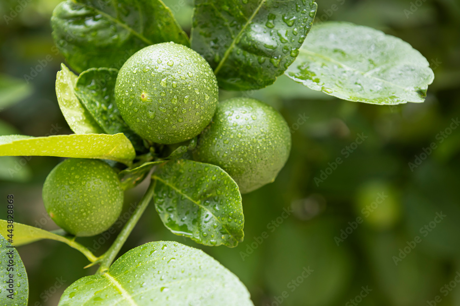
The green stem at column 126, row 230 lies at roughly 9.5 inches from the camera.
Comparing the spot at pixel column 212, row 52 with the small green lime at column 166, row 93, the nearer to the camera is the small green lime at column 166, row 93.
In camera coordinates, the spot at pixel column 131, row 3 has a depth of 9.7 inches.
